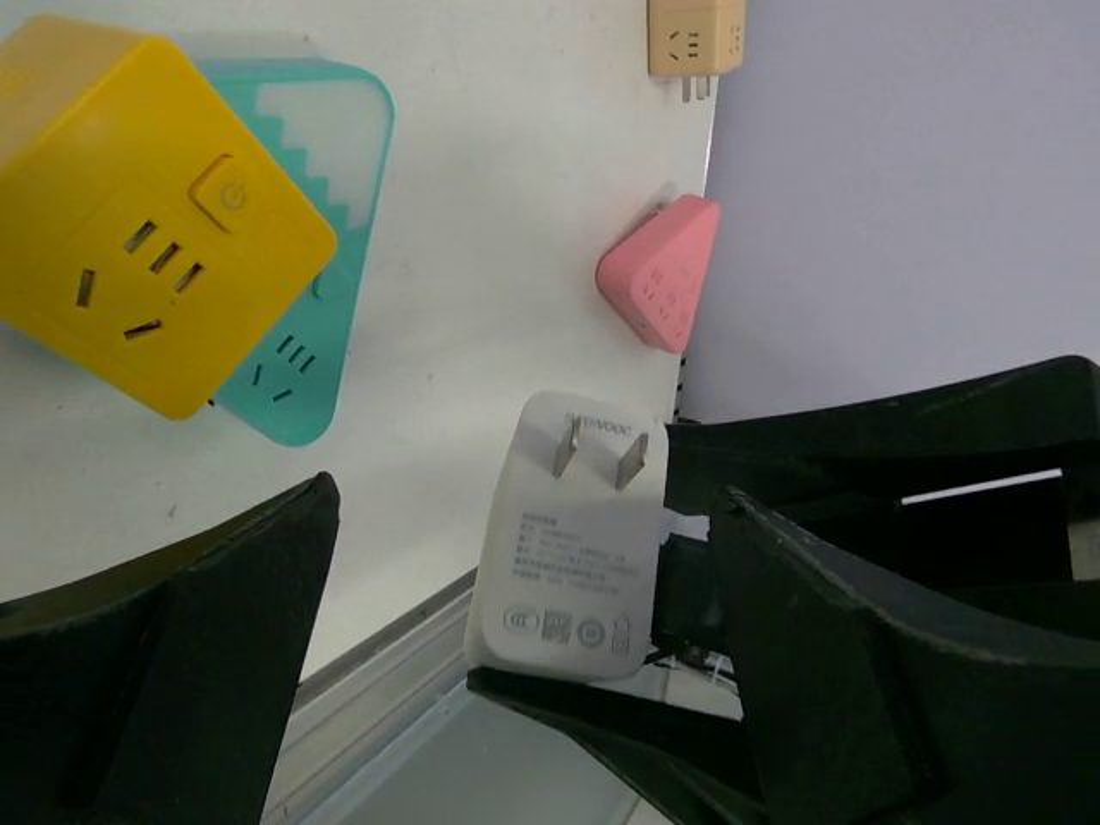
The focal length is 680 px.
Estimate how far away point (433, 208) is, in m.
0.332
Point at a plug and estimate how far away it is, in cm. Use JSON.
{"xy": [568, 574], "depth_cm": 12.4}
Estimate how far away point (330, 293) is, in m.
0.238
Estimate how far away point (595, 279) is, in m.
0.498
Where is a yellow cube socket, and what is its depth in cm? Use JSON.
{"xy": [162, 241], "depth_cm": 13.5}
